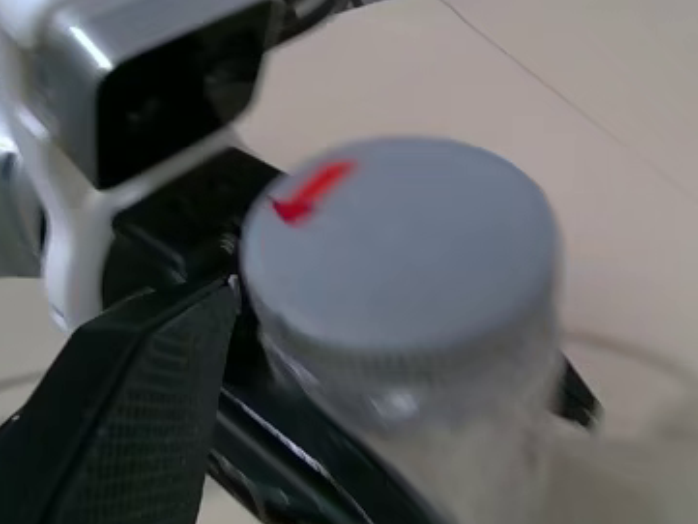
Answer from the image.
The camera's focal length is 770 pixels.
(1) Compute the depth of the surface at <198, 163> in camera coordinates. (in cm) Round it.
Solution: The camera is 17 cm from the surface at <198, 163>.
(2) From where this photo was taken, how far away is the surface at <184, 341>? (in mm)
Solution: Roughly 88 mm from the viewpoint.
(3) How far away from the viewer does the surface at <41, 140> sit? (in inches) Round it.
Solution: It's roughly 6 in from the lens.
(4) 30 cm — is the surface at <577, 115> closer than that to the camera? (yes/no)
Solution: No
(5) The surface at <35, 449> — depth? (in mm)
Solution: Depth: 66 mm.
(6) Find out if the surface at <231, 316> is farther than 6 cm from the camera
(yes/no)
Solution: Yes
